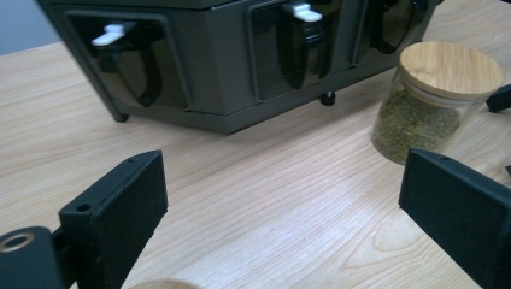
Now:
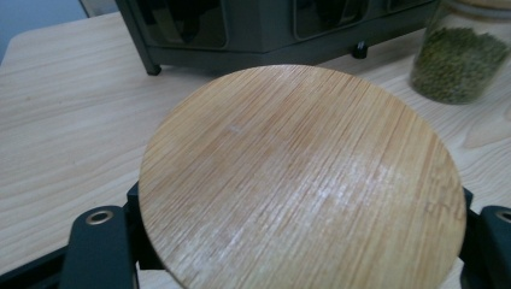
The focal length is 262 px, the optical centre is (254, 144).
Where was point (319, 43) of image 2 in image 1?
[284, 101]
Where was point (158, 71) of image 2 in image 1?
[125, 118]
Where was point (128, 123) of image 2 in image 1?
[92, 183]
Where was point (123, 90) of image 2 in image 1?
[90, 140]
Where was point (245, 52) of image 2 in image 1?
[207, 115]
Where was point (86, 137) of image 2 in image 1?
[48, 200]
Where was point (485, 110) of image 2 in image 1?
hidden
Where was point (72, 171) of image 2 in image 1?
hidden
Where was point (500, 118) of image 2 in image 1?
hidden
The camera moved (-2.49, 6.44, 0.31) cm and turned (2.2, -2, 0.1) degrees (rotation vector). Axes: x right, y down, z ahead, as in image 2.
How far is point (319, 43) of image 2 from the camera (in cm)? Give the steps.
Match in image 1: (284, 101)
Lens distortion: small
With the camera's turn undone = (284, 101) rotated by (-2.2, 2, -0.1) degrees = (293, 111)
Parallax in y = 111 - 43 = 68 px
Pixels from centre = 111 - 144 = -33 px
Depth = (focal length * move down - pixels from centre * move ahead) / parallax = (262 * 6.44 - (-33) * 0.31) / 68 = (1687.28 - (-10.23)) / 68 = 1697.51 / 68 = 25.0 cm
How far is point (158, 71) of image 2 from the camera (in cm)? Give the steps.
Match in image 1: (125, 118)
Lens distortion: small
With the camera's turn undone = (125, 118) rotated by (-2.2, 2, -0.1) degrees = (137, 129)
Parallax in y = 129 - 71 = 58 px
Pixels from centre = 129 - 144 = -15 px
Depth = (focal length * move down - pixels from centre * move ahead) / parallax = (262 * 6.44 - (-15) * 0.31) / 58 = (1687.28 - (-4.65)) / 58 = 1691.93 / 58 = 29.2 cm
